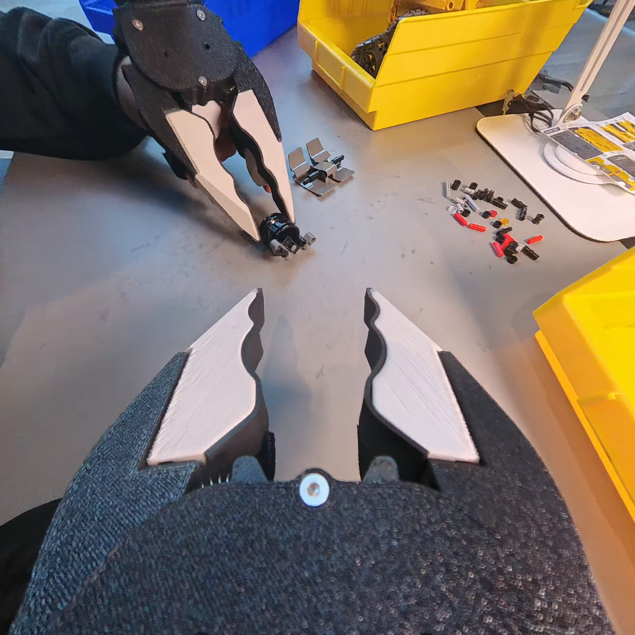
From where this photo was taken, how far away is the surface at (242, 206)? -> The depth is 8.3 inches.
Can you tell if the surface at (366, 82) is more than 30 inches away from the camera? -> No.
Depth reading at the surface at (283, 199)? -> The depth is 8.9 inches.
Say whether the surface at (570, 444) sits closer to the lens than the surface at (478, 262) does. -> Yes.
